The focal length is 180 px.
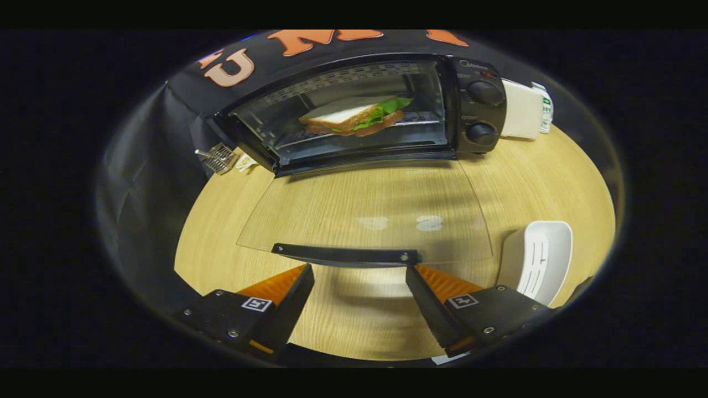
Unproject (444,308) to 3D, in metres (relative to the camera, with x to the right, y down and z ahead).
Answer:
(0.044, 0.060, 0.071)

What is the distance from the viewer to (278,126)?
11.04 inches

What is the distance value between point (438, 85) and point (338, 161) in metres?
0.190

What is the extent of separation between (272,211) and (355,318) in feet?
0.842

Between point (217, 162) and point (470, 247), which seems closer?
point (470, 247)

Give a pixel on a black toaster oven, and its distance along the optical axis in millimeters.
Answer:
[475,110], 136 millimeters

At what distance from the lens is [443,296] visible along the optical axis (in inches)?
3.31

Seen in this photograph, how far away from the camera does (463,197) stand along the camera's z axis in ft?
0.685

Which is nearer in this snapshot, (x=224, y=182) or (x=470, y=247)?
(x=470, y=247)

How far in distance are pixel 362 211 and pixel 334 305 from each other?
0.488 ft

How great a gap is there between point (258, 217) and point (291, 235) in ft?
0.367

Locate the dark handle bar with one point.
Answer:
(347,255)

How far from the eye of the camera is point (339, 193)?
11.08 inches

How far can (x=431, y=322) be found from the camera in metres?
0.079

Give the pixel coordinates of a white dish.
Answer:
[539,260]

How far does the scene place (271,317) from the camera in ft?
0.217

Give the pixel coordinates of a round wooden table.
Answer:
[553, 177]

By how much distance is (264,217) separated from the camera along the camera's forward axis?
322mm

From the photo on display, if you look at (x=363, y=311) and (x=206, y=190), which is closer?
(x=363, y=311)

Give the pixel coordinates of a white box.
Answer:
(521, 109)

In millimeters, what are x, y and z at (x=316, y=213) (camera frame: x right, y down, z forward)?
(-68, 13, 281)

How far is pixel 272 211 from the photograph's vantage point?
12.61 inches
